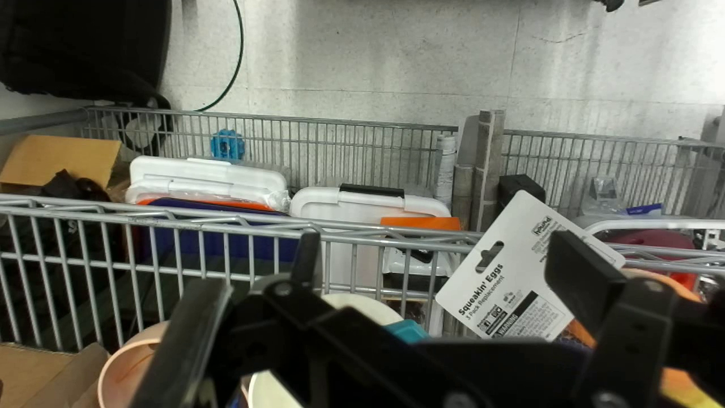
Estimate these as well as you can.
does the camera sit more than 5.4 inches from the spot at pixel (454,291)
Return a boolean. True
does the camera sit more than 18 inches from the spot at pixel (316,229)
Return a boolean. False
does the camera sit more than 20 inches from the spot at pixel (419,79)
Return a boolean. True
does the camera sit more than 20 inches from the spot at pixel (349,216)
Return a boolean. True
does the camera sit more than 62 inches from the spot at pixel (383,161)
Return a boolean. False
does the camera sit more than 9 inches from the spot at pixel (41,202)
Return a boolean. True
